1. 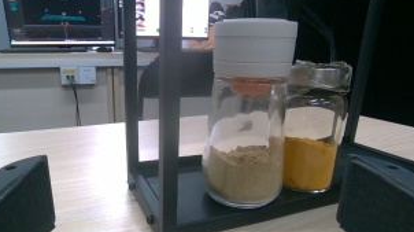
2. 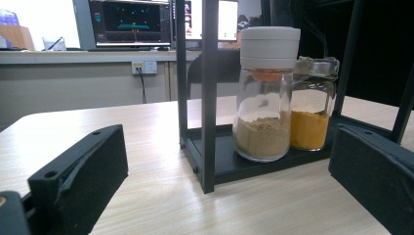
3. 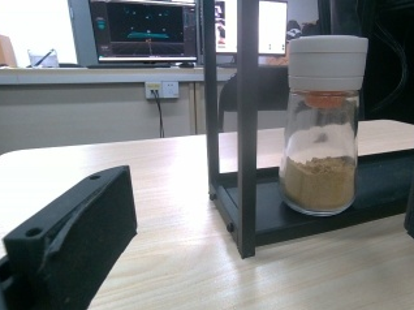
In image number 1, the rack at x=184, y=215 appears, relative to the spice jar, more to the left.
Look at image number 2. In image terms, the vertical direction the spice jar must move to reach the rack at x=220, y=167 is down.
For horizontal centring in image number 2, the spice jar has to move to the left.
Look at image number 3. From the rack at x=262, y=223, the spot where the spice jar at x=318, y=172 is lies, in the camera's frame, 0.047 m right, 0.047 m up and 0.016 m back.
